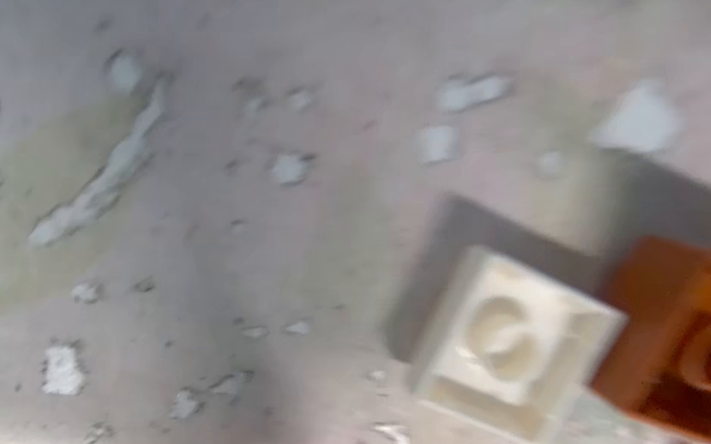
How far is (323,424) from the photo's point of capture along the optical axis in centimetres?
11.3

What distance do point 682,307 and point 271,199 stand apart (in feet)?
0.260

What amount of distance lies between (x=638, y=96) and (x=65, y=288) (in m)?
0.121

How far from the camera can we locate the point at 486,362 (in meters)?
0.108

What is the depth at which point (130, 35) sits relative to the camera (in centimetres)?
9.4

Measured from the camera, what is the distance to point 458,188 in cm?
11.1

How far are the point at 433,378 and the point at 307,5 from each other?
7.0cm

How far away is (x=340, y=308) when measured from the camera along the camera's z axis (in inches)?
4.32

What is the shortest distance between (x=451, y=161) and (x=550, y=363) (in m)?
0.045

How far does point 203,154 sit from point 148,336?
1.48 inches

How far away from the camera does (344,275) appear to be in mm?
109

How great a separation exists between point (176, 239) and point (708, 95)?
11.0 centimetres

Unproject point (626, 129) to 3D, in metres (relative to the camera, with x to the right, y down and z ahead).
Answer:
(0.053, -0.016, 0.116)

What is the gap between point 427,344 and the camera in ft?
0.365

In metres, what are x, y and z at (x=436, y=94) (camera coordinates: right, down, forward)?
(0.014, -0.022, 0.107)

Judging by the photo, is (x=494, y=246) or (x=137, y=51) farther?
(x=494, y=246)

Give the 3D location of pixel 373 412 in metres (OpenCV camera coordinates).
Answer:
(0.004, 0.042, 0.115)

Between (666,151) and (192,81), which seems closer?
(192,81)

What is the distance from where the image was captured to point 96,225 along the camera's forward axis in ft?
0.318

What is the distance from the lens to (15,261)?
0.094 m
